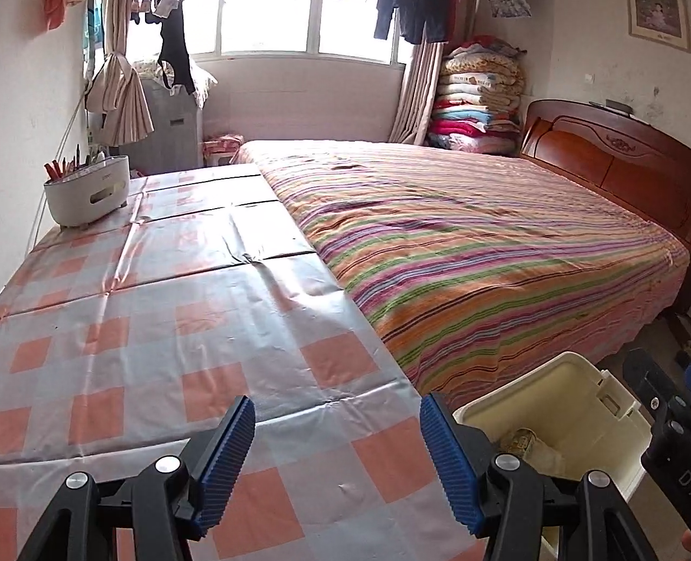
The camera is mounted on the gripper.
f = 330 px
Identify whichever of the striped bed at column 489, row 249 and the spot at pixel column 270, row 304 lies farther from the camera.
The striped bed at column 489, row 249
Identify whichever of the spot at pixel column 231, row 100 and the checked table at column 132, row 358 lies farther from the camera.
The spot at pixel column 231, row 100
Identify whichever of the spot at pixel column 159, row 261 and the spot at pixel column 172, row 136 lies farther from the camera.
The spot at pixel column 172, row 136
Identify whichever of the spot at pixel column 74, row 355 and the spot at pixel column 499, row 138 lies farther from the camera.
The spot at pixel column 499, row 138
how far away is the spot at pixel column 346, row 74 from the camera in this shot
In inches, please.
97.3 inches
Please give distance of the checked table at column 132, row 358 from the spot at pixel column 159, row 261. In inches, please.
8.0 inches
